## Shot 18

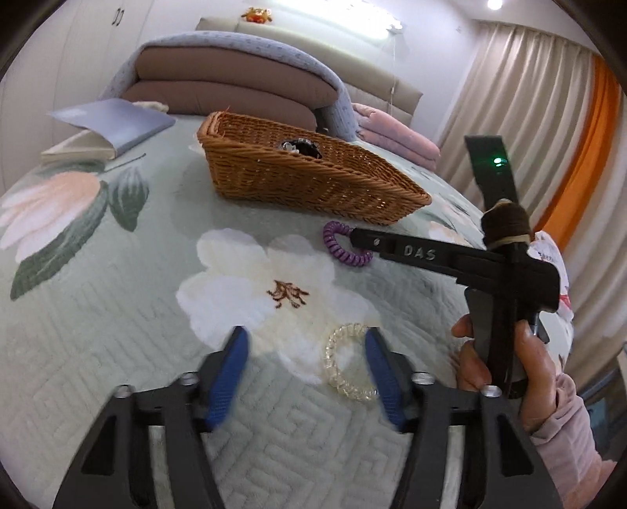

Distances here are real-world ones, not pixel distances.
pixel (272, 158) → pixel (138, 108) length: 43.5 cm.
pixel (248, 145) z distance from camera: 17.6 cm.
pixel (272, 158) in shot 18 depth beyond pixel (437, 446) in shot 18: 14.2 cm.
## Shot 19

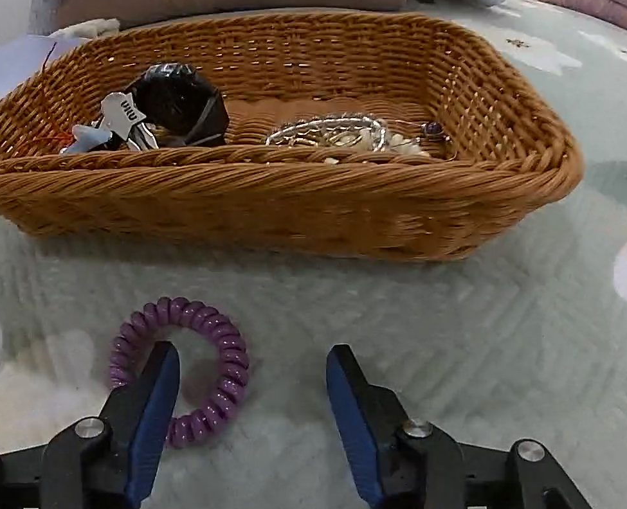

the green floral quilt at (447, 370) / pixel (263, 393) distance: 6.4 cm.
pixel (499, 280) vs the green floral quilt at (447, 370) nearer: The green floral quilt at (447, 370).
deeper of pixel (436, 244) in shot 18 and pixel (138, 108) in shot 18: Pixel (138, 108) in shot 18.
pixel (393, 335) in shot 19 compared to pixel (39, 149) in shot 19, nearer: Pixel (393, 335) in shot 19.
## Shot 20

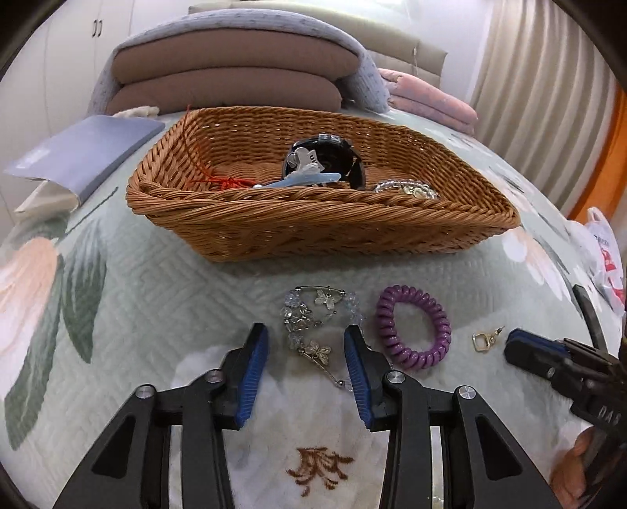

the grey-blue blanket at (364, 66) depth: 48.1 cm.
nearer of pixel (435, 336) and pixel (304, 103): Pixel (435, 336).
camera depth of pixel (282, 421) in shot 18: 10.0 cm.
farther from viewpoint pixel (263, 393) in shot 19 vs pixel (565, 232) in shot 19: Pixel (565, 232) in shot 19.
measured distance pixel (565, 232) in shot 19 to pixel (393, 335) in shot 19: 11.4 cm.
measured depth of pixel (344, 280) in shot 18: 19.6 cm.
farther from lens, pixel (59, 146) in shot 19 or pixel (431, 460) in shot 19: Pixel (59, 146) in shot 19.
